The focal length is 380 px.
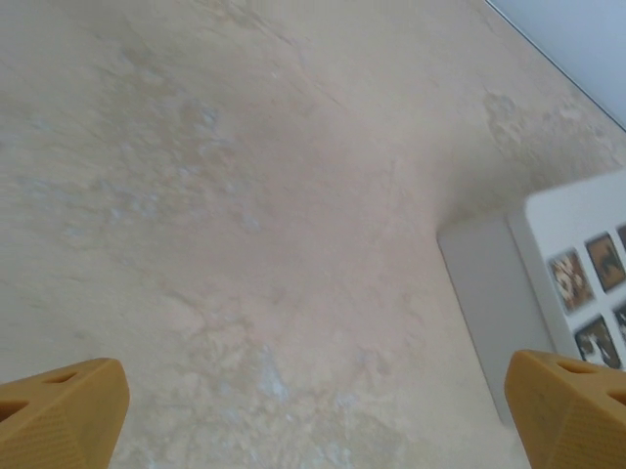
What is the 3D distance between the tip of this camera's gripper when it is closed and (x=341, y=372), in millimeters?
175

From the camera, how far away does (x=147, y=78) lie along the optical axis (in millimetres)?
246

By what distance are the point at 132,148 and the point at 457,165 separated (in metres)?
0.282

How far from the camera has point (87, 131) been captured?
0.221 m

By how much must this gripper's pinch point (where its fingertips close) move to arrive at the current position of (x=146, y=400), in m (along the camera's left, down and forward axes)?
(0.088, 0.056, 0.108)

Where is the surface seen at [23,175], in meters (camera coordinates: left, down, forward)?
(0.153, -0.030, 0.202)

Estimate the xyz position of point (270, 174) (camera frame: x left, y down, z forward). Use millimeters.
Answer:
(27, -41, 269)

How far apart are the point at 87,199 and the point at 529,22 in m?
0.623

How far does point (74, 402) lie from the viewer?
0.249 ft

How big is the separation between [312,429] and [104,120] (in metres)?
0.229

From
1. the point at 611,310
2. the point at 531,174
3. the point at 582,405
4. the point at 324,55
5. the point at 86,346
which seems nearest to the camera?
the point at 582,405

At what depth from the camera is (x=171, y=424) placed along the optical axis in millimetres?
204

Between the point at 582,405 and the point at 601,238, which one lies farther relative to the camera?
the point at 601,238

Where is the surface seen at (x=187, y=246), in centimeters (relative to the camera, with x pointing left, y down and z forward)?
(7.4, 0.9, 23.1)

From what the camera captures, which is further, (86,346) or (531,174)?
(531,174)

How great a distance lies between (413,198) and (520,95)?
24.1cm

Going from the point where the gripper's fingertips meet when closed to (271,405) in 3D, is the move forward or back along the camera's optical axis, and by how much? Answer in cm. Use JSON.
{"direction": "forward", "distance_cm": 13.7}

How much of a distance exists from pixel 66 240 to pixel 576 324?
31.4 cm

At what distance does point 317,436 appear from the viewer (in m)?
0.238

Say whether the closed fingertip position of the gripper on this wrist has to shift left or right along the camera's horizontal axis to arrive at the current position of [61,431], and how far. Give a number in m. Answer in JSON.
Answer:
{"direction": "left", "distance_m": 0.048}

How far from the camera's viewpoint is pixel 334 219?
0.931 feet

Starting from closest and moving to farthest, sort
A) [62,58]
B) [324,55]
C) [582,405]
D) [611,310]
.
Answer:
[582,405]
[62,58]
[611,310]
[324,55]

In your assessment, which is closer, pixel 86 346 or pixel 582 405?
pixel 582 405

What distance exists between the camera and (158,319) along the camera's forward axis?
21.4cm

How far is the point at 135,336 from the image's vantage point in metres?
0.207

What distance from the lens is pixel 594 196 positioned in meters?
0.296

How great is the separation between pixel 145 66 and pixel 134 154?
0.207ft
